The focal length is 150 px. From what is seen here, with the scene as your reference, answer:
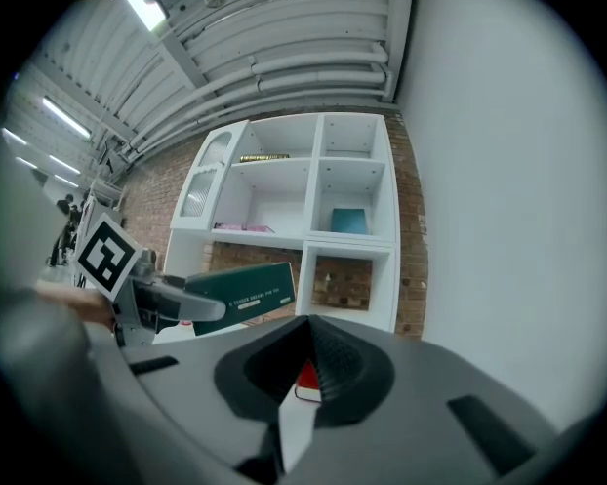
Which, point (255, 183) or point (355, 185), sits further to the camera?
point (255, 183)

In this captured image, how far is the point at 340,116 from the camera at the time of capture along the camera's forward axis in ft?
1.90

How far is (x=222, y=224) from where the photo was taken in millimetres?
572

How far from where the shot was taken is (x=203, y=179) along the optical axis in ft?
2.06

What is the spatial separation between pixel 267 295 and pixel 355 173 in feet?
1.91

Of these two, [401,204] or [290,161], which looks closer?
[290,161]

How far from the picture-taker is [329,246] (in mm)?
449

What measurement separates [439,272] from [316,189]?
692 mm

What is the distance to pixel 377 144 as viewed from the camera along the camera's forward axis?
0.59 meters

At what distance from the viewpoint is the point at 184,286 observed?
145mm

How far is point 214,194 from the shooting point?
56.9 centimetres

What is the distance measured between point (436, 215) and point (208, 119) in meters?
2.20

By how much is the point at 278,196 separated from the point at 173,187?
50.91 inches

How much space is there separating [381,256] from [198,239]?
37.38 inches

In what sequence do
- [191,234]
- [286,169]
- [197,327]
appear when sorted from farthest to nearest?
[191,234]
[286,169]
[197,327]

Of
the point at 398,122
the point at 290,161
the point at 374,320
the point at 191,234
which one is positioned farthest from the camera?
the point at 398,122

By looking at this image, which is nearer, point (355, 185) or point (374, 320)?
point (374, 320)

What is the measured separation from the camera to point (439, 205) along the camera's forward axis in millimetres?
575

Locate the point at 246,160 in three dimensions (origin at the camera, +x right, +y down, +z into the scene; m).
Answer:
(-0.264, -0.378, 0.606)

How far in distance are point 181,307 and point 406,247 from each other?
0.88m

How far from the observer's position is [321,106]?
41.18 inches

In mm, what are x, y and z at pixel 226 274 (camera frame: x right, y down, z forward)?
(-100, 42, 177)

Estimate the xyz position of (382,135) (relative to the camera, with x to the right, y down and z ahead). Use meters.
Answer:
(0.344, -0.473, 0.518)
